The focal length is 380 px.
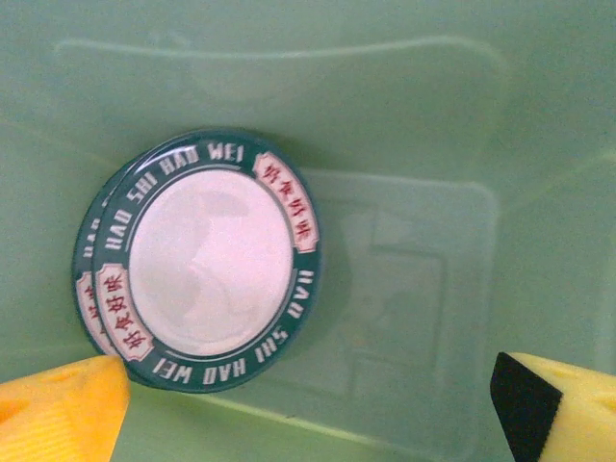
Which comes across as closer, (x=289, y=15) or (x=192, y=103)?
(x=289, y=15)

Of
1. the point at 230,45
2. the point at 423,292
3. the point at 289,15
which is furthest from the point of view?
the point at 423,292

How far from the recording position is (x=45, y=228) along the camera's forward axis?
10.68 inches

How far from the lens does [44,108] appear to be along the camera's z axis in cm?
25.1

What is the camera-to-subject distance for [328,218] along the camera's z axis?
0.308 m

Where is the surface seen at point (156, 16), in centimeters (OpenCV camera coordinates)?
(-6.9, -10.1, 17.5)

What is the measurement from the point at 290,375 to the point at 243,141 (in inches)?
7.09

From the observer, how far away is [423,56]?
164 millimetres

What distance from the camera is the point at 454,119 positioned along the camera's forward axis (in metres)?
0.202

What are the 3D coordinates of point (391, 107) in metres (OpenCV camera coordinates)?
(0.048, -0.068, 0.205)

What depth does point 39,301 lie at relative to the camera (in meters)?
0.273

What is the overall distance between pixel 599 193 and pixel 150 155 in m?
0.276

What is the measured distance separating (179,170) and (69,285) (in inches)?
4.94

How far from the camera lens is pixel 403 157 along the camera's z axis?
0.263m

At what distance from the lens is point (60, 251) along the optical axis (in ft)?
0.932

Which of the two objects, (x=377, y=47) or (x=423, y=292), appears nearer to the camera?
(x=377, y=47)

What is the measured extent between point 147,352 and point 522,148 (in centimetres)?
27.4

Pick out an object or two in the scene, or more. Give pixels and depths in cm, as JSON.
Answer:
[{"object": "plastic bin", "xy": [433, 115], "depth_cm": 20.4}]
